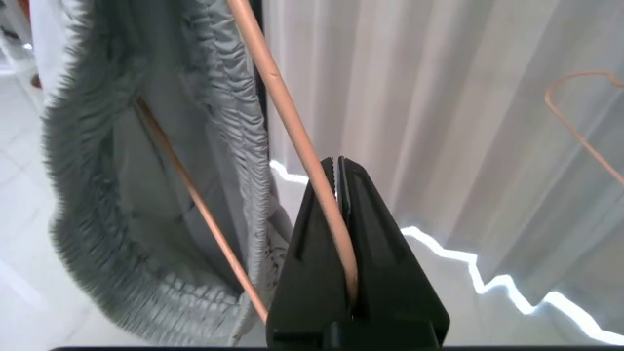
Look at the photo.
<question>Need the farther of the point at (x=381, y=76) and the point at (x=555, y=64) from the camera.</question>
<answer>the point at (x=381, y=76)</answer>
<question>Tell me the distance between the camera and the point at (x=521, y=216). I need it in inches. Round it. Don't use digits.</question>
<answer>forty-two inches</answer>
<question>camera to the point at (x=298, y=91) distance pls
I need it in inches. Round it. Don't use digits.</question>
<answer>fifty-three inches</answer>
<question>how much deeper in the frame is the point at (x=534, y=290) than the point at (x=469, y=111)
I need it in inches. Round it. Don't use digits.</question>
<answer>six inches</answer>
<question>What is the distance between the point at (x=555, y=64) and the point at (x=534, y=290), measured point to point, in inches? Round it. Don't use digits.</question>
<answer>thirty-three inches</answer>
